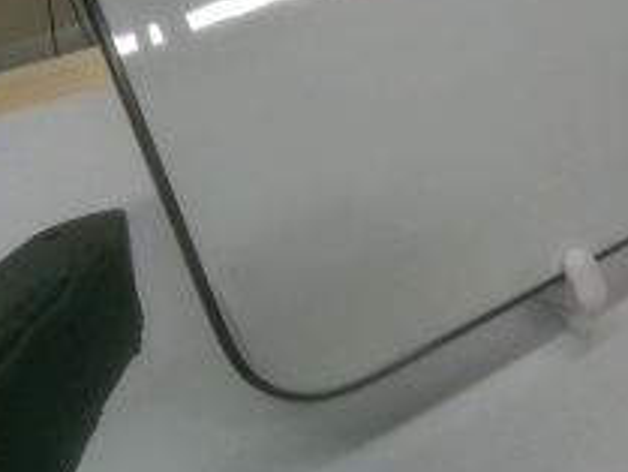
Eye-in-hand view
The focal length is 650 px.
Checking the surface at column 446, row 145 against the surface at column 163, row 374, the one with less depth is the surface at column 446, row 145.
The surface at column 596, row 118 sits 23.3 cm from the camera.
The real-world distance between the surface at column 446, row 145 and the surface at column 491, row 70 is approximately 3.2 cm.
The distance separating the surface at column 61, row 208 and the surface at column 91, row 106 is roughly 8.4 cm.
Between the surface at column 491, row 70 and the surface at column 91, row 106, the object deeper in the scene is the surface at column 91, row 106.
